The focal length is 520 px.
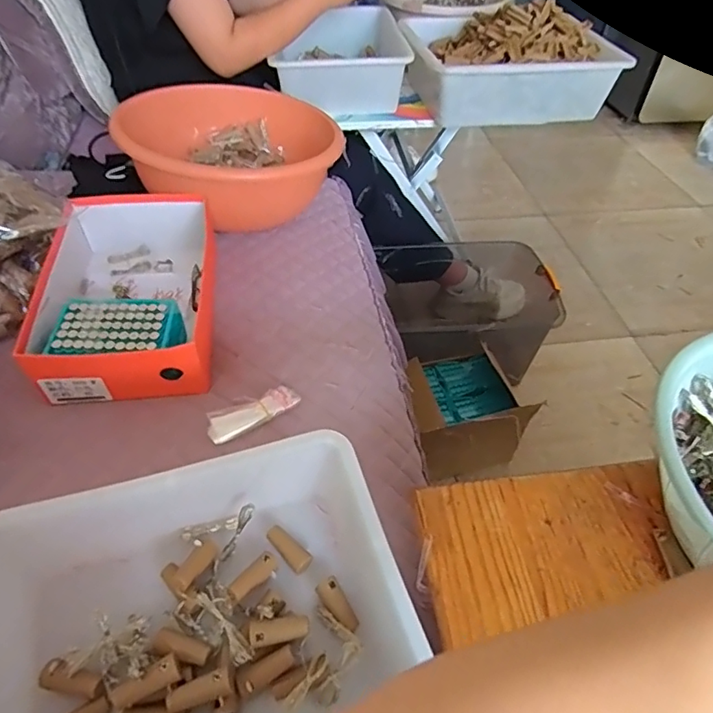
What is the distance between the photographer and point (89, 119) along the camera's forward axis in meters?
1.15

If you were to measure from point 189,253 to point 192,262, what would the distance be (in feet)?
0.05

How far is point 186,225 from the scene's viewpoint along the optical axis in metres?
0.79

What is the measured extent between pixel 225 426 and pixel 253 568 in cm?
17.1

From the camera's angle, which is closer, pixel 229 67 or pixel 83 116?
pixel 229 67

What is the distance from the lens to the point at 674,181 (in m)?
1.90

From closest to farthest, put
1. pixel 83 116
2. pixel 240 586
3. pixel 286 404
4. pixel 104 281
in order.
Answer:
pixel 240 586
pixel 286 404
pixel 104 281
pixel 83 116

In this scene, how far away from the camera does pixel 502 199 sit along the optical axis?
1.78m

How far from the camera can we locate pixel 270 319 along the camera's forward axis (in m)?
0.74

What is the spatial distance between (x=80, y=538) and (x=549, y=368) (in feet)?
3.68

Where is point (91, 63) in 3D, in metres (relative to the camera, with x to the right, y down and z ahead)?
(-0.533, -0.591, 1.046)

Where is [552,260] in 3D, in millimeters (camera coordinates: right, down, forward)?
(615, -300, 1616)

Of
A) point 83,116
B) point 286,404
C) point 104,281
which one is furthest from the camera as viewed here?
point 83,116

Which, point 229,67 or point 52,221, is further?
point 229,67

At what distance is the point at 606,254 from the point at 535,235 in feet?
0.74

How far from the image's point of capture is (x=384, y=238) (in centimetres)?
121.2

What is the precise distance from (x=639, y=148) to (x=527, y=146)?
18.64 inches

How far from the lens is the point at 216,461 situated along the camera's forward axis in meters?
0.48

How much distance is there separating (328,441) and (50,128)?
3.068 feet

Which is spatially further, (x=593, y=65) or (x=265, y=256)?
(x=593, y=65)

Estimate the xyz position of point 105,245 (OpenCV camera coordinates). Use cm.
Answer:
(-38.3, -16.9, 79.9)

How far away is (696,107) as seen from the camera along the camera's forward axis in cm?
200.3

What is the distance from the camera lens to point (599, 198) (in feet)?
5.94
